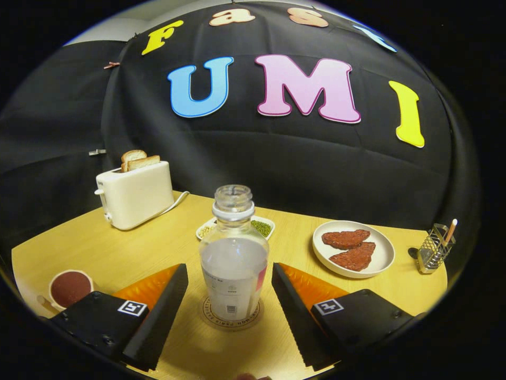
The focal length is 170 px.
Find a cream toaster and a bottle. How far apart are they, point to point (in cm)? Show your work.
Cream toaster: pixel (135, 194), depth: about 38.4 cm
Bottle: pixel (234, 258), depth: about 11.3 cm
Offset across the image: about 25.2 cm
Depth offset = 38.4 - 11.3 = 27.1 cm
Total distance = sqrt(offset across the image^2 + depth offset^2) = sqrt(25.2^2 + 27.1^2) = 37.0 cm
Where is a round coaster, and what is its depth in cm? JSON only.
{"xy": [232, 325], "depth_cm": 15.5}
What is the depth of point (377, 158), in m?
0.403
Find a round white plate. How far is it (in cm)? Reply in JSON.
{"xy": [353, 248], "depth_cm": 28.1}
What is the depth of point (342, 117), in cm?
40.7
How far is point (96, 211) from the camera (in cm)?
50.5
